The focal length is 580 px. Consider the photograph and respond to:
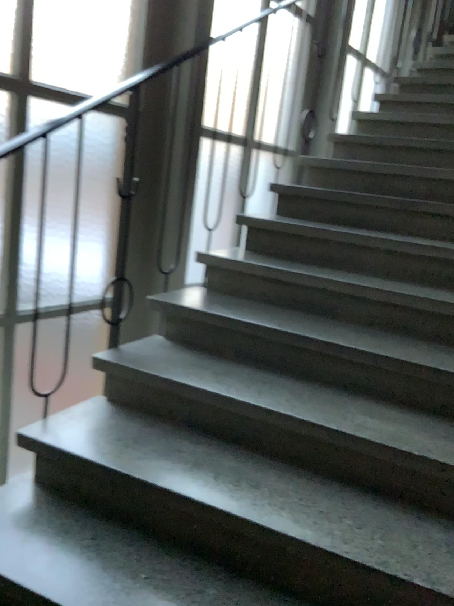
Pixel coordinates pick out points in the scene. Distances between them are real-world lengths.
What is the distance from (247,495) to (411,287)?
1.09 metres

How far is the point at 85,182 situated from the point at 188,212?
846mm

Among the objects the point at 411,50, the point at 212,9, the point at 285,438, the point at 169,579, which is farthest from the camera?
the point at 411,50

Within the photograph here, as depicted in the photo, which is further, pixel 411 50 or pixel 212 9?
pixel 411 50

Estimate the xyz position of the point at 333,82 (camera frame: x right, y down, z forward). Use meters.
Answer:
(0.72, -1.48, 3.84)

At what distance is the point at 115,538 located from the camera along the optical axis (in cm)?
153

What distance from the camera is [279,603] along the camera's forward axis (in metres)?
1.36

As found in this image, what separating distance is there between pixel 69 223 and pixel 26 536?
2.96ft

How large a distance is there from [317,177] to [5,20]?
1.76 m

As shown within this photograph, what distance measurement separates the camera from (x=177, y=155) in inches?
106

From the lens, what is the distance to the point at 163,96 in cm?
266

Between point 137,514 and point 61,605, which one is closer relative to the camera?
point 61,605

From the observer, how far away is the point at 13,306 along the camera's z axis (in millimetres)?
1640

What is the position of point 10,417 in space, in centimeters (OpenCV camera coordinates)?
(-62, 32, 167)

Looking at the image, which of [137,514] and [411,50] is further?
[411,50]

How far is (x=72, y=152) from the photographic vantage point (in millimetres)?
2055

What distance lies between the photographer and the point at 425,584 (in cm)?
127

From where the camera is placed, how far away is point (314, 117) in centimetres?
351

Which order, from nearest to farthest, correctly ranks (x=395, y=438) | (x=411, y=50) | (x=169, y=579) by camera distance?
(x=169, y=579), (x=395, y=438), (x=411, y=50)

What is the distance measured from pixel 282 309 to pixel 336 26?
8.10ft

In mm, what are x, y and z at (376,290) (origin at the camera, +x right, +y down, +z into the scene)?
(560, -47, 2153)

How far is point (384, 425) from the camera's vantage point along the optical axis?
5.49 ft

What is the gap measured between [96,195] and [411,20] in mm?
3509
